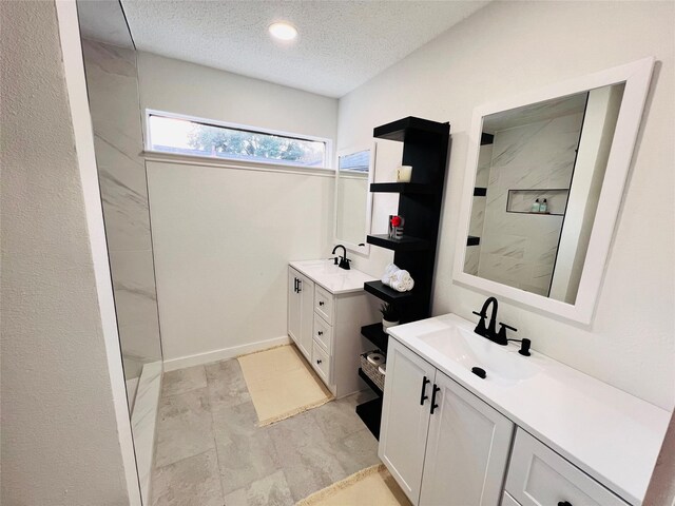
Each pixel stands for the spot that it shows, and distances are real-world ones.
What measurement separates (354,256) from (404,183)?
1.19 metres

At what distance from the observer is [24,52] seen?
1.81 ft

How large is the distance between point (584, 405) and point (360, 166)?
2.12m

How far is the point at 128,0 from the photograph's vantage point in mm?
1489

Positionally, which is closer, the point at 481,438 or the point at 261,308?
the point at 481,438

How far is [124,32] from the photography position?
1743 millimetres

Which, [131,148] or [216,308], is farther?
[216,308]

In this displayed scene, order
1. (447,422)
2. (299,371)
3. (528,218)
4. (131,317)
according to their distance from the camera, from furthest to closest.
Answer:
(299,371), (131,317), (528,218), (447,422)

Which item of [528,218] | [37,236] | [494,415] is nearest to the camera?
[37,236]

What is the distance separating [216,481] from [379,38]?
9.11ft

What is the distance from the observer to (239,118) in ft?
7.82

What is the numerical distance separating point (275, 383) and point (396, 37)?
8.71 ft

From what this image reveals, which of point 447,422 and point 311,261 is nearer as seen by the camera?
point 447,422

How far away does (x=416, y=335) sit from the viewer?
1364mm

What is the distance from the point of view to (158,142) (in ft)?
7.35

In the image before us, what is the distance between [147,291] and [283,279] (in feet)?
3.71

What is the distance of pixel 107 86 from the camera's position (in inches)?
64.7

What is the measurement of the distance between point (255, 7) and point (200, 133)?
115 cm

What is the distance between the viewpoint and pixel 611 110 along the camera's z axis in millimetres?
1031

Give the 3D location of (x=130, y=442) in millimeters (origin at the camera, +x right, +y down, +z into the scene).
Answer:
(-674, 615, 887)

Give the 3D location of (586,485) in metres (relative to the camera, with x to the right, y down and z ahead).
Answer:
(0.66, 0.61, 0.72)

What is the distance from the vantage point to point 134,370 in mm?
2031

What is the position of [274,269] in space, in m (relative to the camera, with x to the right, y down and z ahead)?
(-0.62, 0.16, 2.70)
